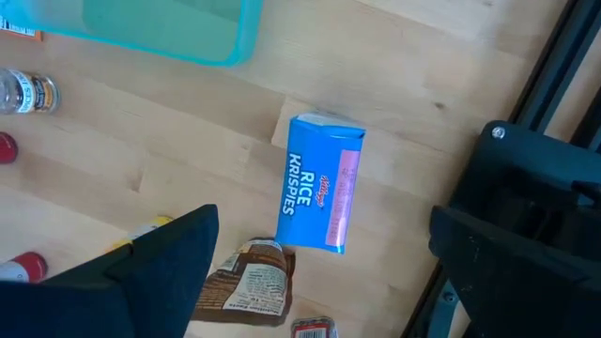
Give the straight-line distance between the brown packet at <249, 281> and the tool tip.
Something like 16 centimetres.

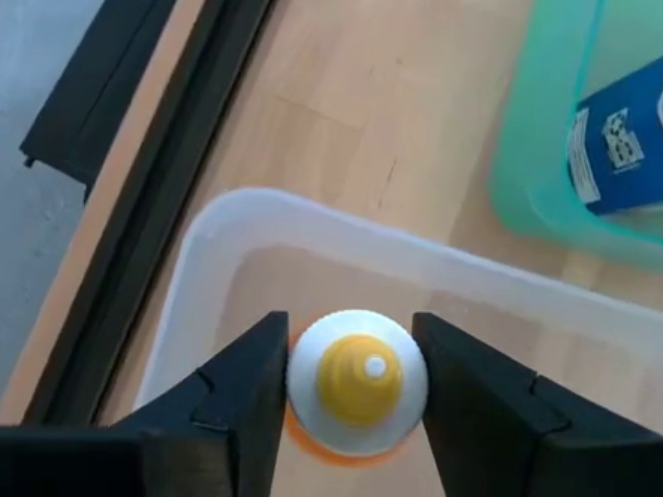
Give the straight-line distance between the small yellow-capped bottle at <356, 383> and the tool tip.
Something like 3 centimetres.

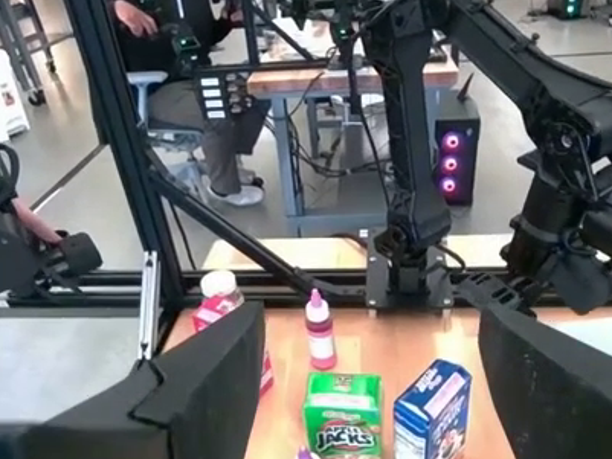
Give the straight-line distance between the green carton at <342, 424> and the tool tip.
Something like 39 centimetres.

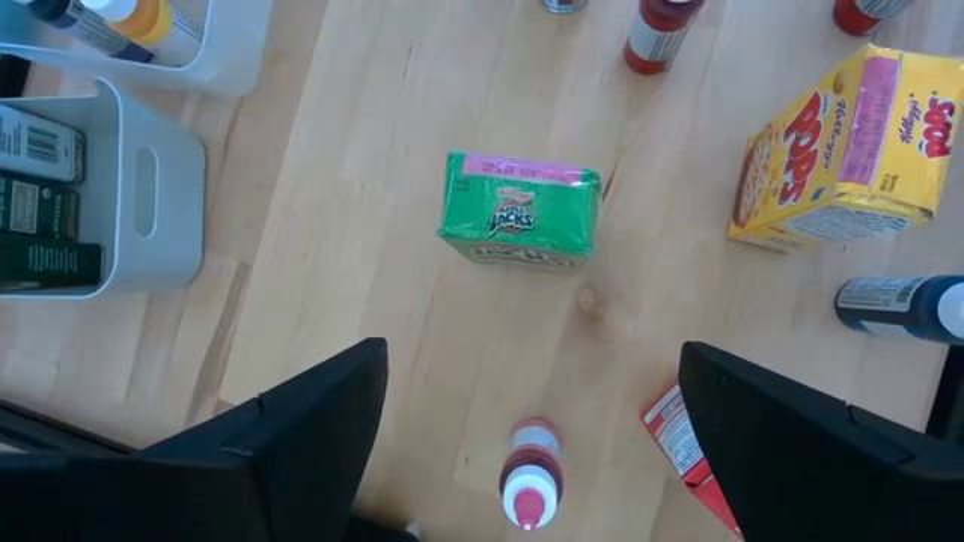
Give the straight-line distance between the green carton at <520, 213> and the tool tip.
Something like 12 centimetres.

